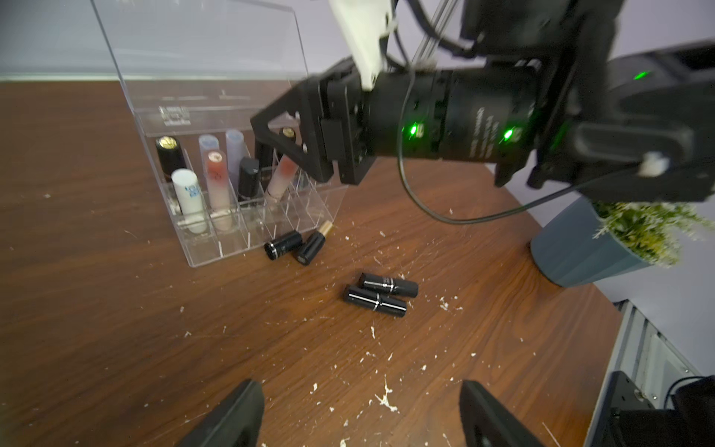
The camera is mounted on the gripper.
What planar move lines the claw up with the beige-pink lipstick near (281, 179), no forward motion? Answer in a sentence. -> To center the beige-pink lipstick near (281, 179) on the tool axis, the gripper moves 7.6 cm left and 2.8 cm up.
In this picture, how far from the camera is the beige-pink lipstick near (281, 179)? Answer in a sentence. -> Looking through the camera, the beige-pink lipstick near (281, 179) is about 24.8 cm away.
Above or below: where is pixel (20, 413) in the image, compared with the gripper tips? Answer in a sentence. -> In the image, pixel (20, 413) is below the gripper tips.
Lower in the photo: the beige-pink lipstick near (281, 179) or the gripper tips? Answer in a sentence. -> The gripper tips are lower in the photo.
